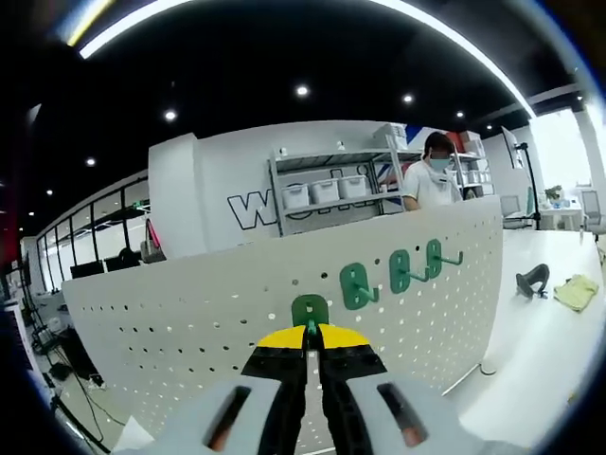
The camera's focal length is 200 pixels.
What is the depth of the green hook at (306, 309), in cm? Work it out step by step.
True size ~ 2.4 cm
Opposite edges: (292, 311), (328, 308)
Size in pixels = sqrt((328 - 292)**2 + (311 - 308)**2) = 36 px
Distance = focal length * true size / size in pixels = 200 * 2.4 / 36 = 13.3 cm
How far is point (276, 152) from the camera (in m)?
2.105
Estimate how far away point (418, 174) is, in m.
1.327
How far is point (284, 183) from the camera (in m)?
2.582
